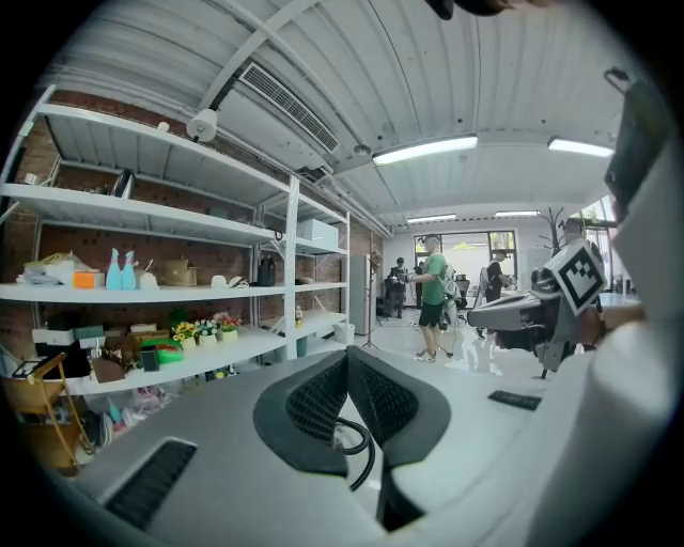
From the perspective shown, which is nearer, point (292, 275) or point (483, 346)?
point (292, 275)

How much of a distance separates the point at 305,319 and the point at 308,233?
0.960 m

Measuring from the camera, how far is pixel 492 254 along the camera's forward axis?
4217mm

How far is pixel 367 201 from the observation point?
11.702 ft

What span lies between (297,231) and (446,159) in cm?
242.9

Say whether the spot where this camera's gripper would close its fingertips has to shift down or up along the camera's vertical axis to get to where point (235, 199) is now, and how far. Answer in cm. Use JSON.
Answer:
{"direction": "up", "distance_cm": 76.4}

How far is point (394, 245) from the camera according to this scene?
552.8 centimetres

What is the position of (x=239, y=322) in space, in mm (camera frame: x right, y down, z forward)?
(-792, 385, 1095)

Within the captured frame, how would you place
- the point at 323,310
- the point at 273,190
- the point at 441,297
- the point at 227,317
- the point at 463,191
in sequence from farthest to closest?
the point at 463,191 > the point at 323,310 > the point at 441,297 > the point at 273,190 > the point at 227,317

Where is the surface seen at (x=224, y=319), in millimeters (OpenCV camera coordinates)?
(-897, 364, 1046)

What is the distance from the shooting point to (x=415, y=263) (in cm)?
525.6

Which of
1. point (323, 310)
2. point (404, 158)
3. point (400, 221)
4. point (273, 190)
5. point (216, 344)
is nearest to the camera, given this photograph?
point (216, 344)

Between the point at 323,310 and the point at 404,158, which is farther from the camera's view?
the point at 323,310

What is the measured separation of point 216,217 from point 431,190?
3.581 m

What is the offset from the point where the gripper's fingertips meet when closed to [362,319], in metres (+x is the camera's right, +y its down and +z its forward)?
(0.343, 0.806, 2.715)

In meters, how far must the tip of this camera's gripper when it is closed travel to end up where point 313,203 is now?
1.608

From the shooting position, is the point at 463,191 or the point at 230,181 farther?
the point at 463,191

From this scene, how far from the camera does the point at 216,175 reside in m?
0.914

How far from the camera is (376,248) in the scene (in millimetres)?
5050

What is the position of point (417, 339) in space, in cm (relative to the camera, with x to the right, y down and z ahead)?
(131.2, 119.2, 261.0)

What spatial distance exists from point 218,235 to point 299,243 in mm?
660

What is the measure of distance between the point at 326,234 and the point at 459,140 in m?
1.739

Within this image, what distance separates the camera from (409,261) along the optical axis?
17.488ft

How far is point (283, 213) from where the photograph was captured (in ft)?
5.873

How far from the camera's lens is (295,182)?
1292 mm

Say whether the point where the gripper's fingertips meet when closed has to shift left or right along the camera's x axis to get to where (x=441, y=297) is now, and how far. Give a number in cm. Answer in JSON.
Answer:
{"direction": "right", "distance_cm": 124.8}

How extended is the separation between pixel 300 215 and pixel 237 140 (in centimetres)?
107.0
